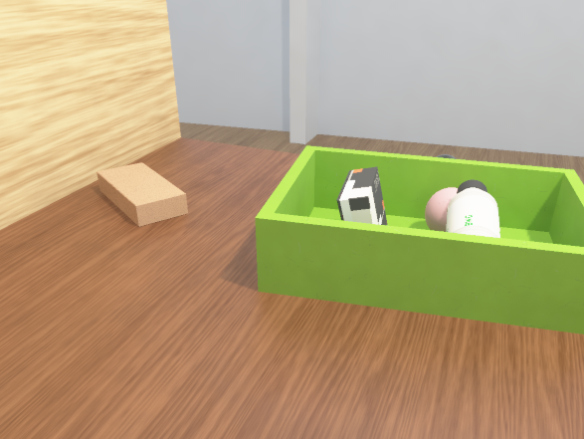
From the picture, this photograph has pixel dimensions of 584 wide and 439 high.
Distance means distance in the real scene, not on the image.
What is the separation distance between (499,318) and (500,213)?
0.19m

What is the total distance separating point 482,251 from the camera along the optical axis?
16.30 inches

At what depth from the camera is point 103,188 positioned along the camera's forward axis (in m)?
0.68

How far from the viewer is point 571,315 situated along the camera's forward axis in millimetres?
418

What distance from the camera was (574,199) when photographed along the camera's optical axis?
505 millimetres

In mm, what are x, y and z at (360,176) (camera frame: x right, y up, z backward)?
(70, 43, -533)

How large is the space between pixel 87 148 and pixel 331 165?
0.33 m

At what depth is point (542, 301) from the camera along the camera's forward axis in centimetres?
41.9

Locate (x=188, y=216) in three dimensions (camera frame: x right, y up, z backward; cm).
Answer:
(-12.0, 0.3, -62.7)

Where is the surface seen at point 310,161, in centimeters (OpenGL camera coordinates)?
(2.2, 6.4, -59.6)

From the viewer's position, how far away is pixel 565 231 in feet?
1.71

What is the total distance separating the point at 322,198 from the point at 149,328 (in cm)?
27.5

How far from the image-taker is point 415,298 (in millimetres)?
448

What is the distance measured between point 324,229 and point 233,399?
0.509 feet

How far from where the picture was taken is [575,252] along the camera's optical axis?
39.7 cm

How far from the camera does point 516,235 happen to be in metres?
0.58

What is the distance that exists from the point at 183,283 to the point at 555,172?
0.41 meters
